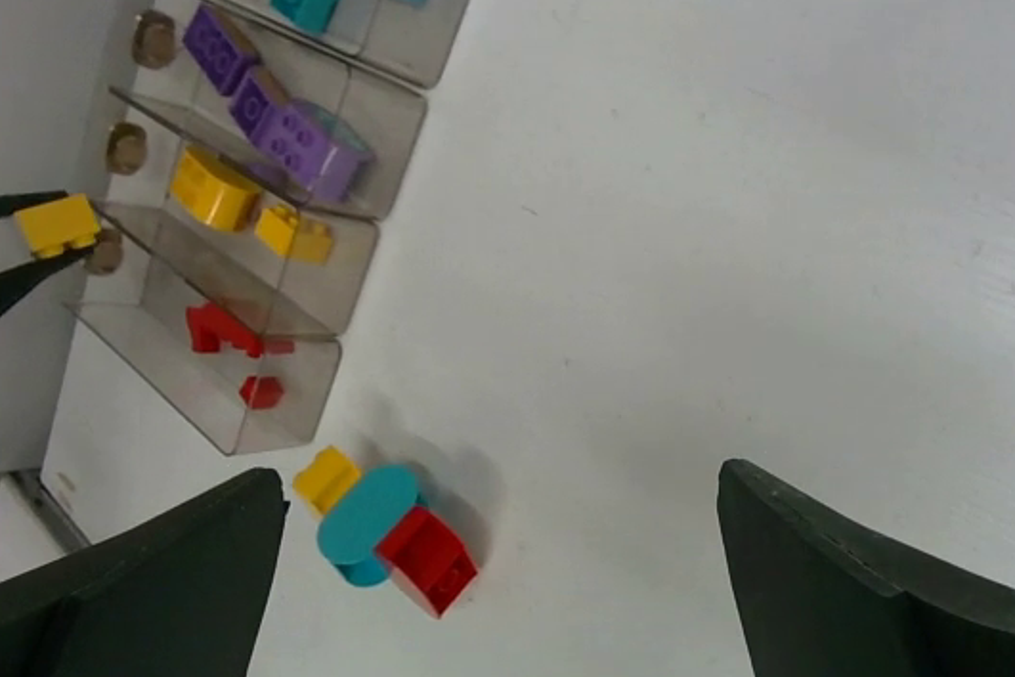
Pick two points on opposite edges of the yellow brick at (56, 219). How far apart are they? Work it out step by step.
Real size ≈ 2.2 cm
Edge pixels: (52, 203), (65, 247)
Apparent size = √((65 − 52)² + (247 − 203)²) = 46 px
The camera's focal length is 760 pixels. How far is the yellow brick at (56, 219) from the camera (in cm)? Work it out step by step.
Depth = focal length × real size / apparent size = 760 × 2.2 / 46 = 36.3 cm
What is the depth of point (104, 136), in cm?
52.6
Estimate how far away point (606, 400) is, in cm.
37.3
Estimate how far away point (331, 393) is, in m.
0.48
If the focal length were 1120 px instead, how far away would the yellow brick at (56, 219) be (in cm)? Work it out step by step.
Depth = focal length × real size / apparent size = 1120 × 2.2 / 46 = 53.6 cm
